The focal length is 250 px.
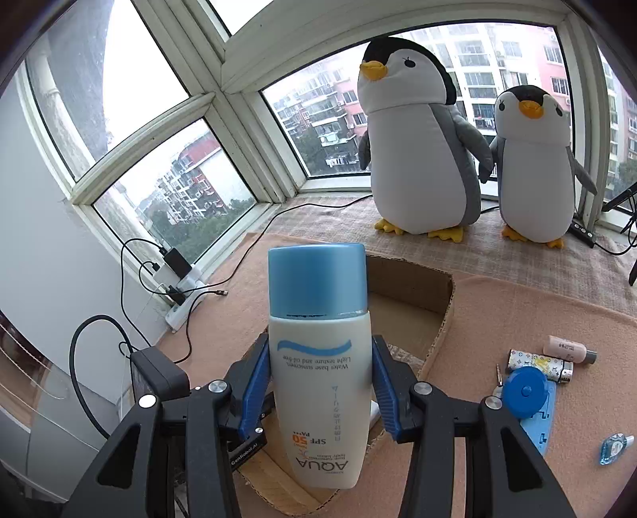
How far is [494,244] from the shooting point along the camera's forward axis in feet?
0.937

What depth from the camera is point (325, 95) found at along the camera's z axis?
416 mm

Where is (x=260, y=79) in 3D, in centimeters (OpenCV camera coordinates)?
(-13.1, -43.9, 40.6)

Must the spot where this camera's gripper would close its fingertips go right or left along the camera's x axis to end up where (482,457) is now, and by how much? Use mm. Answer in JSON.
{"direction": "right", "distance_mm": 46}

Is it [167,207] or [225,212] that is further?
[225,212]

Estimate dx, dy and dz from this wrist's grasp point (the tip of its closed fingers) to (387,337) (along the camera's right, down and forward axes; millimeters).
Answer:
(75, 32, 138)

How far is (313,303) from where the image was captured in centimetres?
9.2

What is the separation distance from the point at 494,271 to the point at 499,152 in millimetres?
157

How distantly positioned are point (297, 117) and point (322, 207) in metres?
0.237

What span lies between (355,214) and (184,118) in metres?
0.468

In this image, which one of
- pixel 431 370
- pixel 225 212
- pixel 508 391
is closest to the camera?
pixel 508 391

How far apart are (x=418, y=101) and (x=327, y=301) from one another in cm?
28.3

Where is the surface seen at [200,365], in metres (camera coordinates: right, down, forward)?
(-0.205, 0.152, 0.367)

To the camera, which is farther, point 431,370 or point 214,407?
point 431,370

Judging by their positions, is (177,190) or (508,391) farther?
(177,190)

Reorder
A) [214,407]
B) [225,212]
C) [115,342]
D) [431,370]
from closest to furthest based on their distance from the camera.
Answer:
[214,407] → [431,370] → [115,342] → [225,212]

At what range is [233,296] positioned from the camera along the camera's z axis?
46.2cm

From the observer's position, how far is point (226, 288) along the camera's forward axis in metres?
0.490

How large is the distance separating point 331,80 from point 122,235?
0.549 m

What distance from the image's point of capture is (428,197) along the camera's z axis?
0.303 meters

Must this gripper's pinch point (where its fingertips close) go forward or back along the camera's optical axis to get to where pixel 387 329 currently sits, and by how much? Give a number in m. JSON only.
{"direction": "forward", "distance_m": 0.143}

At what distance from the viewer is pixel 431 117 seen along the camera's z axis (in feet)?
0.760

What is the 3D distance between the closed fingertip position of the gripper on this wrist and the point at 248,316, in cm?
29.9

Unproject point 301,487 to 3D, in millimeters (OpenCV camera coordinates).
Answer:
(-19, 214, 183)

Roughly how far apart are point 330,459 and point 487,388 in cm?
18.3

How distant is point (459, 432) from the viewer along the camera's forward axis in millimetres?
61

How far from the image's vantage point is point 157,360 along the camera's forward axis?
6.42 inches
